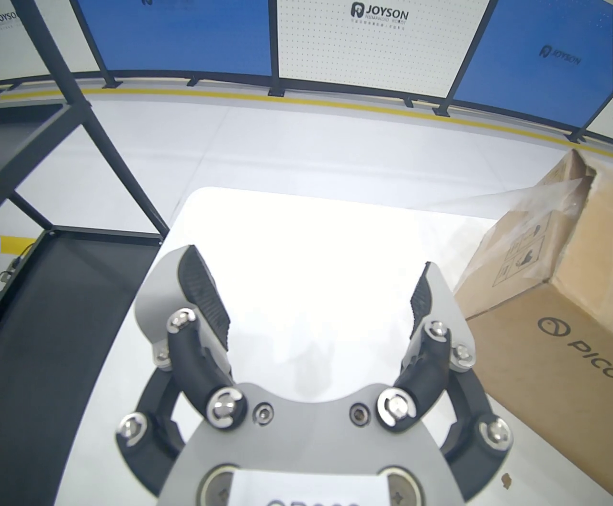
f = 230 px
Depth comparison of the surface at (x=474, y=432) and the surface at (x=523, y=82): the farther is the surface at (x=523, y=82).
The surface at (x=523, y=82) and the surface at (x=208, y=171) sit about 2.62 metres from each other.
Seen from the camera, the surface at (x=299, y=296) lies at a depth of 0.29 metres.
